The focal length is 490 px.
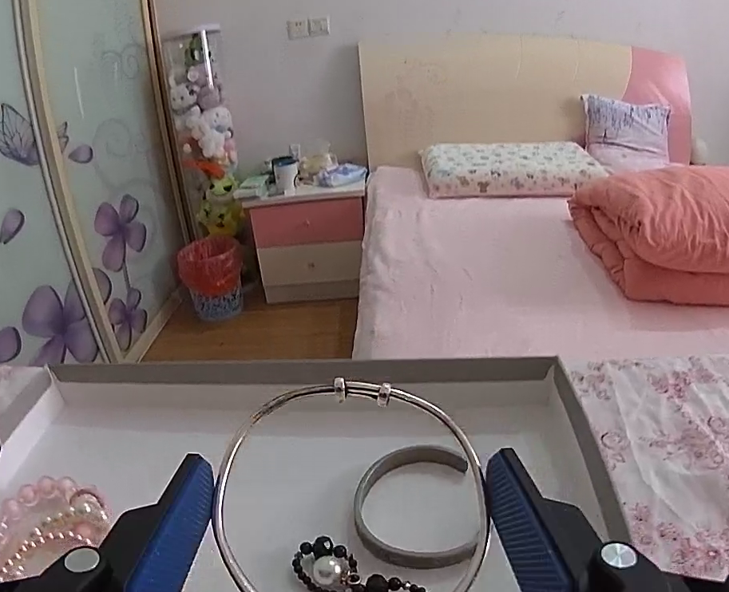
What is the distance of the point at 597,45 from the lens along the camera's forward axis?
1756mm

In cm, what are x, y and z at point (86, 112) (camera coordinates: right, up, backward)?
(-94.7, 65.1, -142.2)

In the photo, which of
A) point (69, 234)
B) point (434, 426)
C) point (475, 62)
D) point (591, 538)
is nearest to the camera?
point (591, 538)

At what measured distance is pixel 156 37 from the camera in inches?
72.98

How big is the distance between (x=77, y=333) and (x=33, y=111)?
2.395 ft

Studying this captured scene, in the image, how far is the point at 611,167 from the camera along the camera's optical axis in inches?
65.20

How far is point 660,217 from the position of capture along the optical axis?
88.8 cm

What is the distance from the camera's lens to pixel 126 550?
0.236 feet

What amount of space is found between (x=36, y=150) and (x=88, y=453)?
53.56 inches

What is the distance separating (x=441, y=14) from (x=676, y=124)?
3.750ft

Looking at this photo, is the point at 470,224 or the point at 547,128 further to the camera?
the point at 547,128

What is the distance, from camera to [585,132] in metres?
1.89

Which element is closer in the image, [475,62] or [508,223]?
[508,223]

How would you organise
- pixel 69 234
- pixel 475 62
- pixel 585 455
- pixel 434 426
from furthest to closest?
pixel 475 62, pixel 69 234, pixel 434 426, pixel 585 455

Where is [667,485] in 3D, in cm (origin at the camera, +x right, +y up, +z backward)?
(15.5, -9.3, -20.2)

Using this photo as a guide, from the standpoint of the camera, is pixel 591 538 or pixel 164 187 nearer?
pixel 591 538

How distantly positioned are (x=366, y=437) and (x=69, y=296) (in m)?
1.46

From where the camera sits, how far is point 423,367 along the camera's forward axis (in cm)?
26.6

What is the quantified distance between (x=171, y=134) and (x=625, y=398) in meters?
2.20

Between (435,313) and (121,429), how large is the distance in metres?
0.79

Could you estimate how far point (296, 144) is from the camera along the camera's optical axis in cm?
208.2

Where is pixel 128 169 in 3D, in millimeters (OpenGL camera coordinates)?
(-913, 508, -1723)

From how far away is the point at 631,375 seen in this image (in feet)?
0.94
